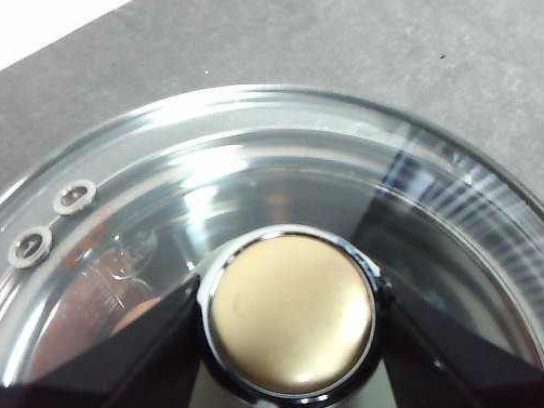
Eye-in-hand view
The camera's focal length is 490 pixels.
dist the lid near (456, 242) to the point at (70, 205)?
153 millimetres

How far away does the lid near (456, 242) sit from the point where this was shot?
190 millimetres

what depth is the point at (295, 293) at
118 millimetres

